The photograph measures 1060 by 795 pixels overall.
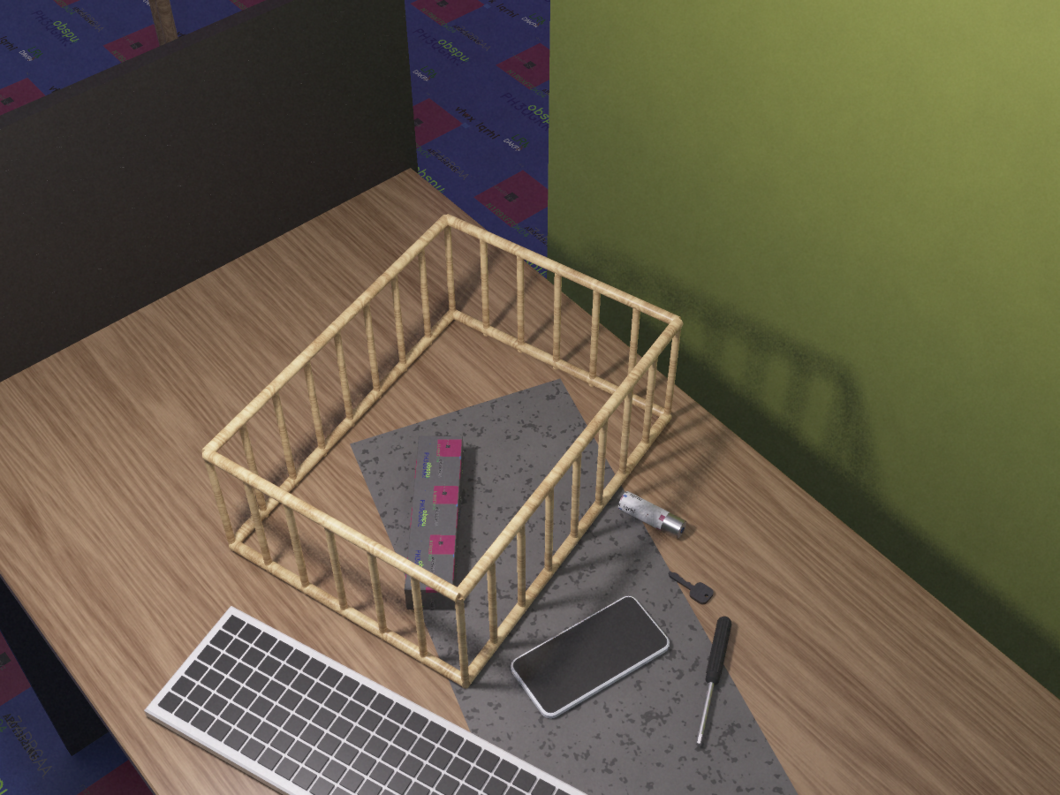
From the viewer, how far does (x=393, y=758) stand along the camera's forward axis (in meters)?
1.223

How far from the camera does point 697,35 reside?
1.608 m

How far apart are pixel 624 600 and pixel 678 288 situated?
675 mm

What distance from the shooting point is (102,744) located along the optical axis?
2078mm

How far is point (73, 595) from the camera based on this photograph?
1.355m

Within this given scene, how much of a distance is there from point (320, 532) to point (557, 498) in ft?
0.817

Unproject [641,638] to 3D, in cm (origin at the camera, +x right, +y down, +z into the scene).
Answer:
(10.8, 23.2, 131.4)

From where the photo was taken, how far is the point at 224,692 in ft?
4.155

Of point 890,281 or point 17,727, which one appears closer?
point 890,281

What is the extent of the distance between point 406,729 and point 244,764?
148 mm

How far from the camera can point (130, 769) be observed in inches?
80.74

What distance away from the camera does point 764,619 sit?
1337mm

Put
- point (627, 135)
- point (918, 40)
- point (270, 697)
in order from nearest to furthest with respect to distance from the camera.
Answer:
point (270, 697), point (918, 40), point (627, 135)

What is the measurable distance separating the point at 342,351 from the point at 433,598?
274mm

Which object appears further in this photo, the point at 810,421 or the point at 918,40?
the point at 810,421

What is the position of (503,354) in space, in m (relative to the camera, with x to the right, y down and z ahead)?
(-0.031, -0.049, 1.567)

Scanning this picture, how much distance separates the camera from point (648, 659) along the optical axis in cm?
130.0
